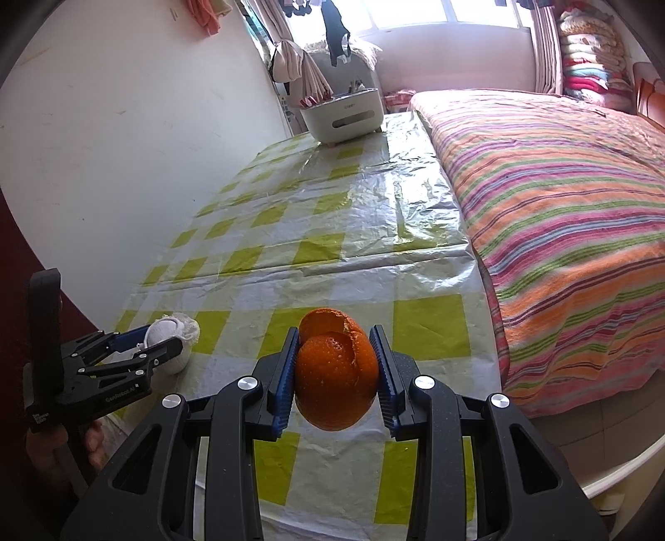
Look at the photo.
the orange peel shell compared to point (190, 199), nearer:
The orange peel shell.
